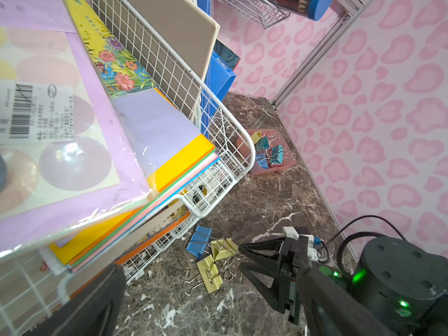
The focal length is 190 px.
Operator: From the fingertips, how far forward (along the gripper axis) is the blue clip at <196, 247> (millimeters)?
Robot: 182
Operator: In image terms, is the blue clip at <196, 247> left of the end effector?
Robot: Yep.
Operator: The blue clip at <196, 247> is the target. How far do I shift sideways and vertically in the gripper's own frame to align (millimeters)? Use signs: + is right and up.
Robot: -28, -190
